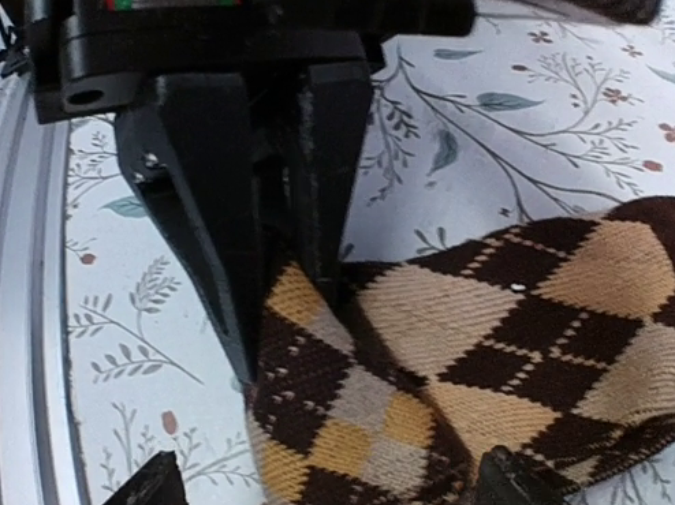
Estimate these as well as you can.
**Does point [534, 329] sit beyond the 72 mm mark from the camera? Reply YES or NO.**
YES

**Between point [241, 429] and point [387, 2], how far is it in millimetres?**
131

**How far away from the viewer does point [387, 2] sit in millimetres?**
112

